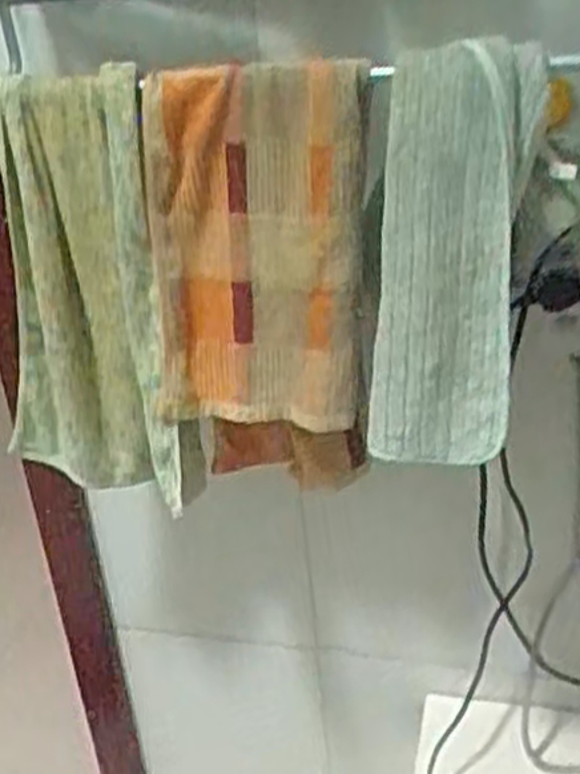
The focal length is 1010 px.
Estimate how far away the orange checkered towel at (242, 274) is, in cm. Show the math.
Opposite edges: (253, 63), (253, 467)
Actual span ≈ 32.6 cm
Span in pixels = 467 − 63 = 404 px
Depth = focal length × actual span / span in pixels = 1010 × 32.6 / 404 = 81.5 cm
